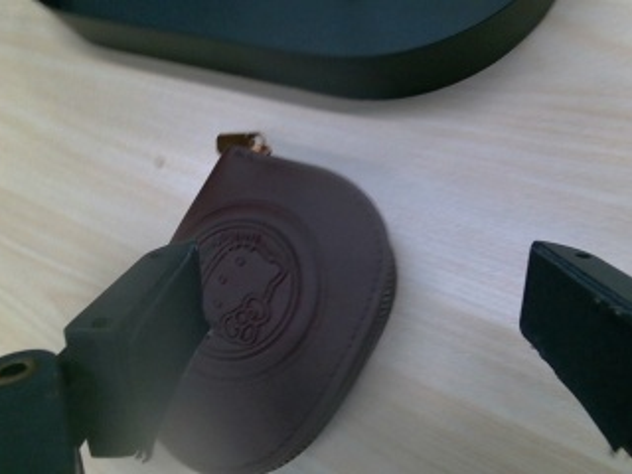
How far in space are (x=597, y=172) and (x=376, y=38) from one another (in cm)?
10.4

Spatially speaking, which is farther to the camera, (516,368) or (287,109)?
(287,109)

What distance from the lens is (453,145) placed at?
166 millimetres

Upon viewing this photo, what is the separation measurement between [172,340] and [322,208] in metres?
0.076

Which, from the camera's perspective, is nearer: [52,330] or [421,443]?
[421,443]

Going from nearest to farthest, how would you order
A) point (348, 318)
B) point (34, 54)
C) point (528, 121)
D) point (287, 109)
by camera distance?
point (348, 318), point (528, 121), point (287, 109), point (34, 54)

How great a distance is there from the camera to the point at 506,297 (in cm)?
14.7

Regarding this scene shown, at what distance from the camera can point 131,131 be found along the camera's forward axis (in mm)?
219

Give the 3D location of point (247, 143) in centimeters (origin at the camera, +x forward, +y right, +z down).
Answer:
(18.7, -2.9, -4.1)

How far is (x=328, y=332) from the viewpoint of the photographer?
0.135m

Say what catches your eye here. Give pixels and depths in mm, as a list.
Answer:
- brown embossed pouch (271, 305): 141 mm

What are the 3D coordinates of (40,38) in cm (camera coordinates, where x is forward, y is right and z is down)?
(26.2, -16.7, -12.1)

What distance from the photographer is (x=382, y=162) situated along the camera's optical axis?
173 mm

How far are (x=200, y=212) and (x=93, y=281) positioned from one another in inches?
3.08

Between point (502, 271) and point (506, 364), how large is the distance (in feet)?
0.103

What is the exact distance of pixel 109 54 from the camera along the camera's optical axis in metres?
0.239

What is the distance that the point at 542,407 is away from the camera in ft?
0.444

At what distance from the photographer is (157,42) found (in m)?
0.206
